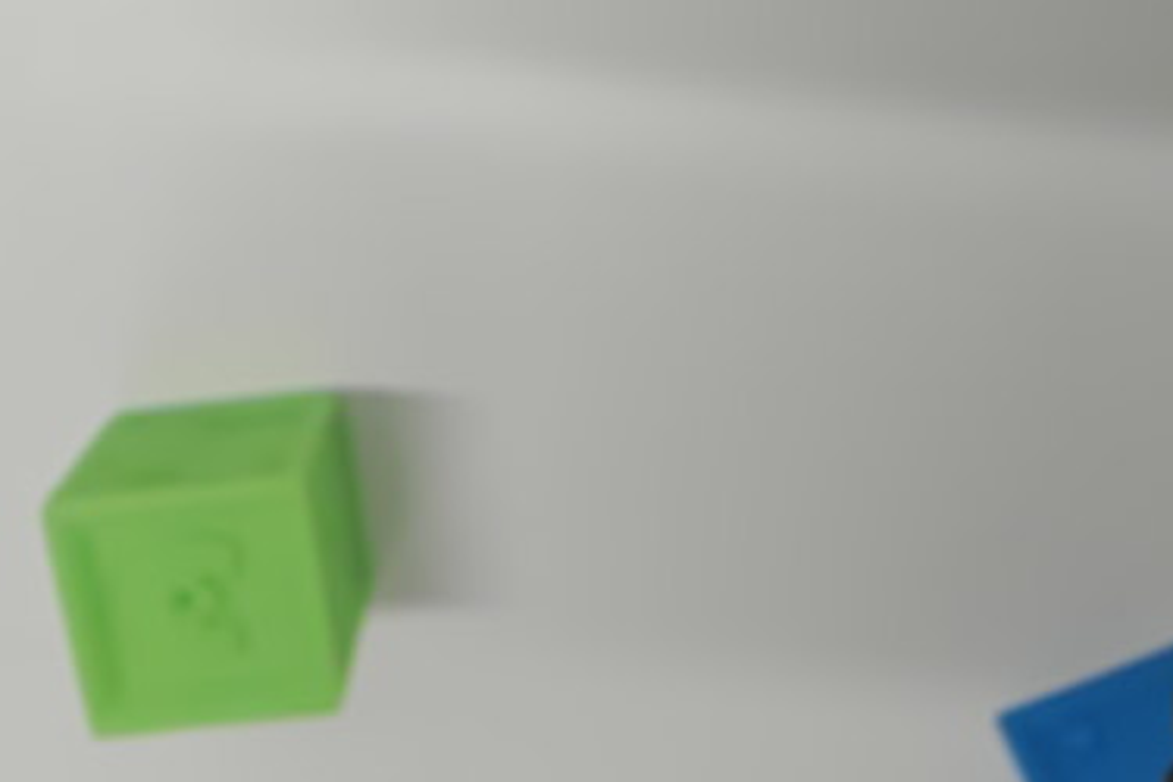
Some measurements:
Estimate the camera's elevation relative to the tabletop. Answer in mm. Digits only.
348
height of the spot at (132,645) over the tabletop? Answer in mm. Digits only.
54
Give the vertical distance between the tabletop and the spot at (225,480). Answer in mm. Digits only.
47
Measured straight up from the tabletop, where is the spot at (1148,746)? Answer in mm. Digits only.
29
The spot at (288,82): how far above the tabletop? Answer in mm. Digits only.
0
